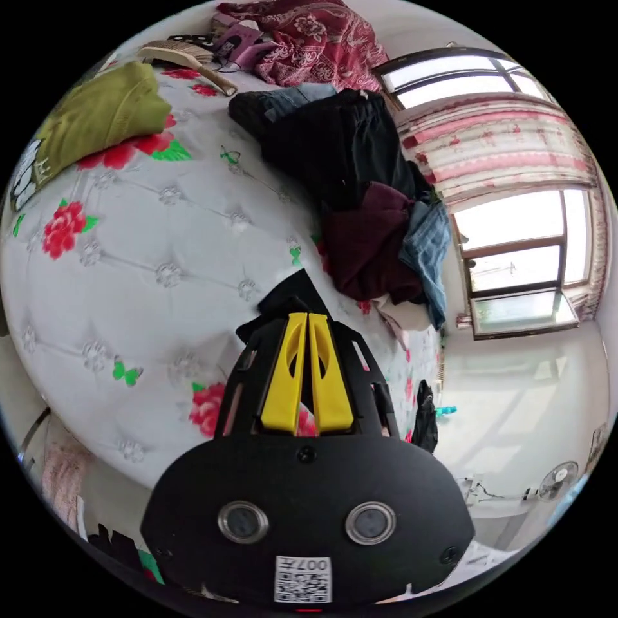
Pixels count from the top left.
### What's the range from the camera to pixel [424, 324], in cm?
55.5 centimeters

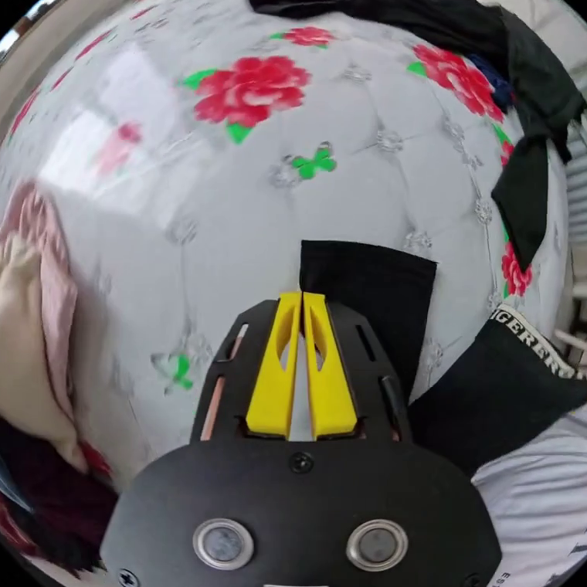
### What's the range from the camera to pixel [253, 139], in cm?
16.7 centimeters

